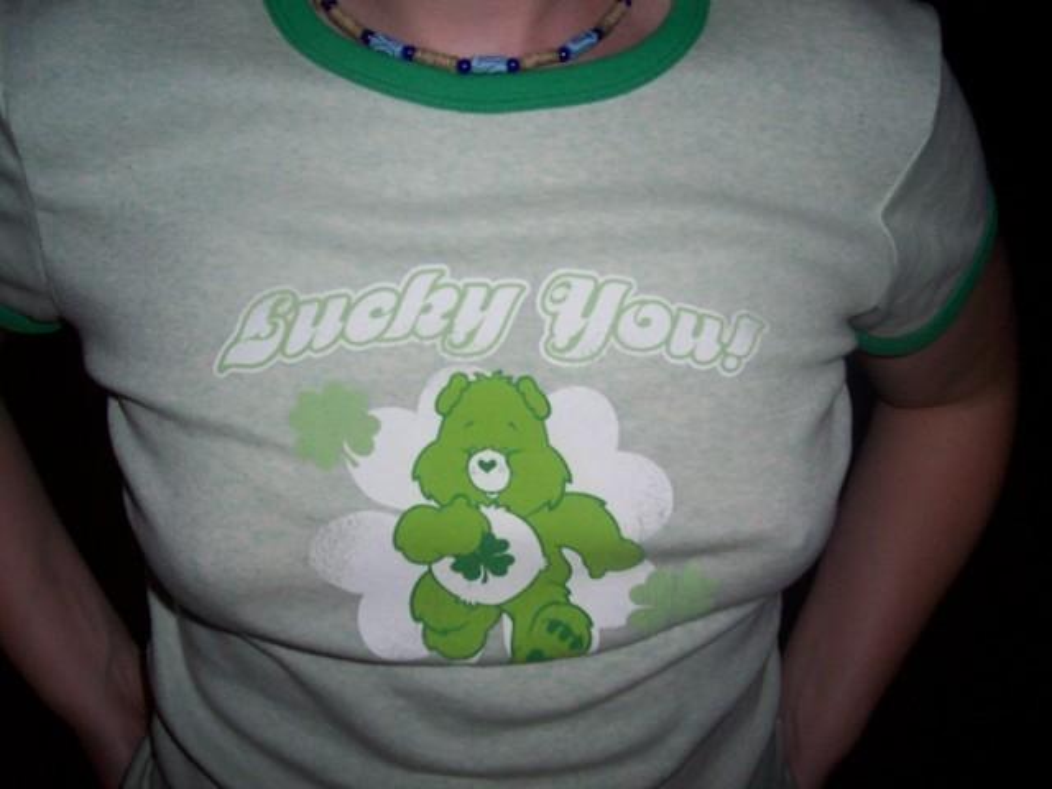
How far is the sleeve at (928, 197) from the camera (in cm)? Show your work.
Edges: (965, 101), (864, 352)
Actual size ≈ 14.3 cm
Size in pixels = √((965 - 864)² + (352 - 101)²) = 271 px
Focal length ≈ 1120 px
Distance from the camera = focal length · actual size / size in pixels = 1120 · 14.3 / 271 = 59.1 cm
